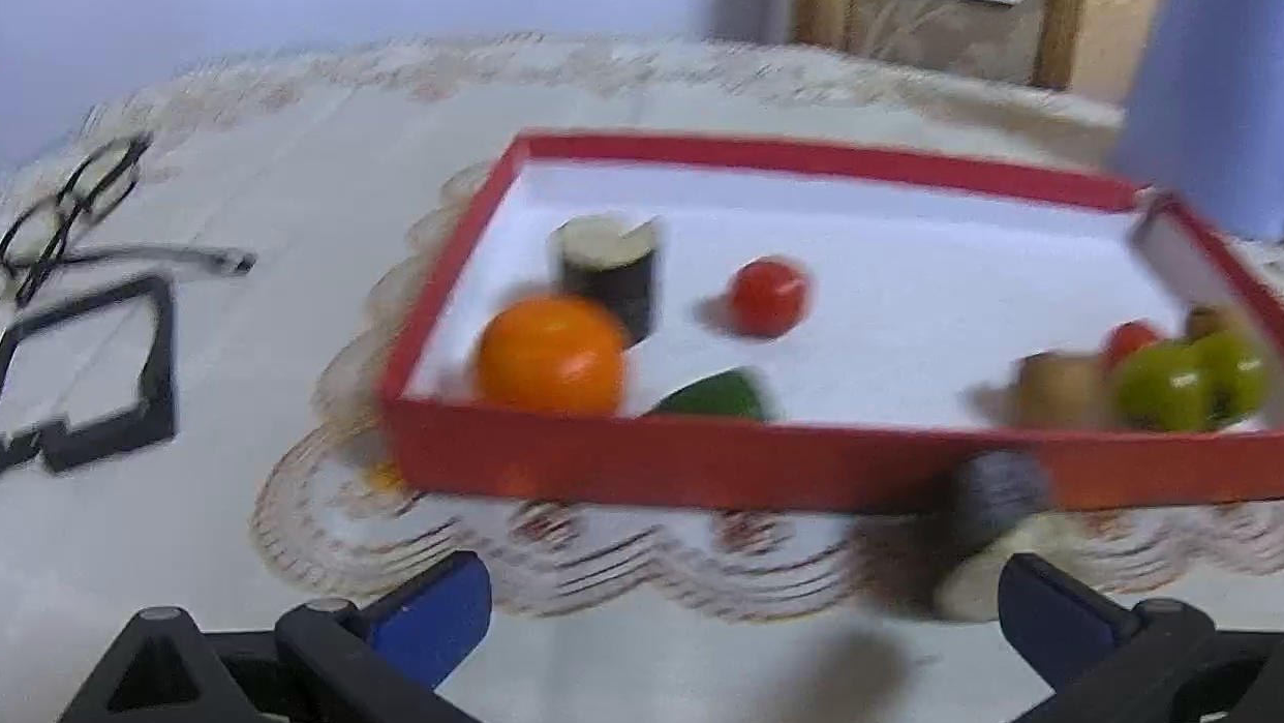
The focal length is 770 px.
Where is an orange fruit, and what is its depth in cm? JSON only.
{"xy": [551, 355], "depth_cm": 18.9}
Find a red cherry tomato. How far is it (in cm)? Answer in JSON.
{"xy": [769, 289], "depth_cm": 24.7}
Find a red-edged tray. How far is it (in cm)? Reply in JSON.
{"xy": [948, 266], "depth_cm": 31.4}
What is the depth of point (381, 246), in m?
0.294
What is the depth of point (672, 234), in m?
0.314
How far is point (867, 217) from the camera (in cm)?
34.0
